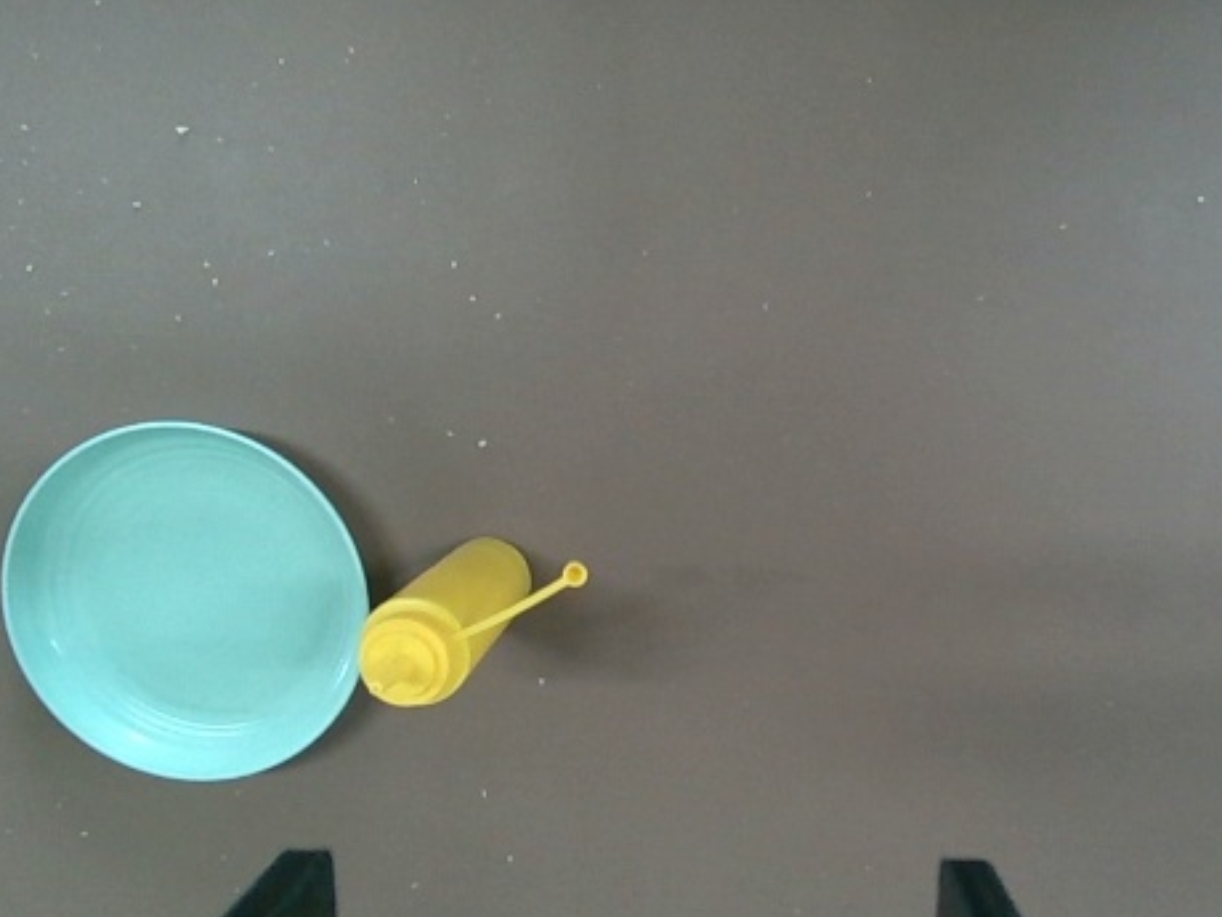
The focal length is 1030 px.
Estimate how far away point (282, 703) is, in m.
0.569
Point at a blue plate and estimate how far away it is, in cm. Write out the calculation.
Location: (184, 575)
Endpoints: (3, 602), (367, 602)
Span in pixels = 367 - 3 = 364 px
Actual span ≈ 19.7 cm
Distance from the camera = focal length × actual span / span in pixels = 1030 × 19.7 / 364 = 55.7 cm
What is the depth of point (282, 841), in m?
0.596
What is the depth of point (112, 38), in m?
0.525
